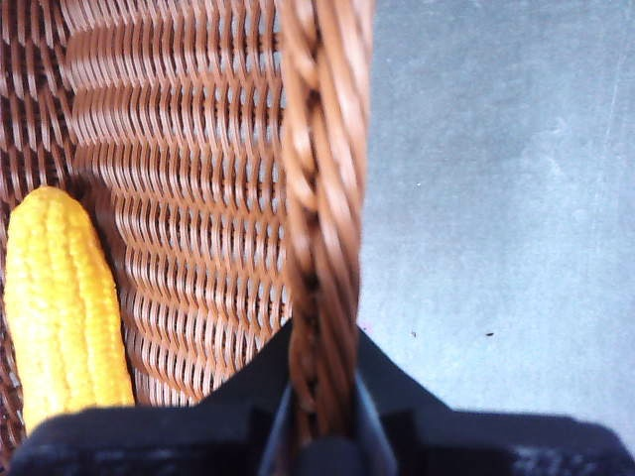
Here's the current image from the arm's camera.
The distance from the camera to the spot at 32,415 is 200 mm.
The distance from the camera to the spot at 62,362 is 200 mm.
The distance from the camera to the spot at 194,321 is 197 mm.
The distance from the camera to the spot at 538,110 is 315 mm.
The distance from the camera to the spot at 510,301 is 326 mm.
